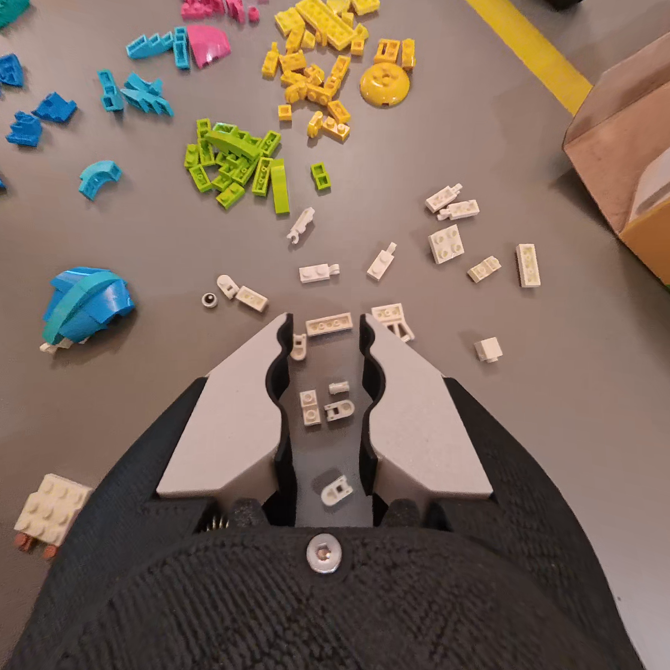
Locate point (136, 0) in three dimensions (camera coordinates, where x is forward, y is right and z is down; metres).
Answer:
(0.224, -0.145, -0.244)

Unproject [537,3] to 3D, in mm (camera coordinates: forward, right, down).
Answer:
(218, 138, -227)

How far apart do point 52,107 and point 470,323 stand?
29.4cm

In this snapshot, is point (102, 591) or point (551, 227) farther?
point (551, 227)

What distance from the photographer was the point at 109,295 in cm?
15.8

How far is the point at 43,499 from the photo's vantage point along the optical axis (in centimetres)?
13.8

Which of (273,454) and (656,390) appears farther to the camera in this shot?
(656,390)

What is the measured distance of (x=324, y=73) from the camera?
199mm

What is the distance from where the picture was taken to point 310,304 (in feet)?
0.548

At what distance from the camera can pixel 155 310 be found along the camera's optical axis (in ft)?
0.547

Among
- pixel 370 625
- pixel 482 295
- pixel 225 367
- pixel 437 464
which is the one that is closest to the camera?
pixel 370 625

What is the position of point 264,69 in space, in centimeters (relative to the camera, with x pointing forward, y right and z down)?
(20.3, -4.6, -17.4)

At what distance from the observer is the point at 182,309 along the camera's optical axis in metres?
0.167

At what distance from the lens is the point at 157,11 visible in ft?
0.726

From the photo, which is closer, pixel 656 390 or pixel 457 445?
pixel 457 445

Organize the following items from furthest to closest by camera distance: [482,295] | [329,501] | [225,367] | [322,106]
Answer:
[322,106] → [482,295] → [329,501] → [225,367]

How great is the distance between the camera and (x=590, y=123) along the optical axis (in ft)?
0.567

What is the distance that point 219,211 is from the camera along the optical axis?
7.15 inches

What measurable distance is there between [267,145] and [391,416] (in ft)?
0.603

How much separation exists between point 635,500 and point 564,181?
0.566ft

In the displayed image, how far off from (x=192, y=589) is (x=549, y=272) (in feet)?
0.661

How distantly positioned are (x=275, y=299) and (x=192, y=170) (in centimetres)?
9.6

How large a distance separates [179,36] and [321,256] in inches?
7.39
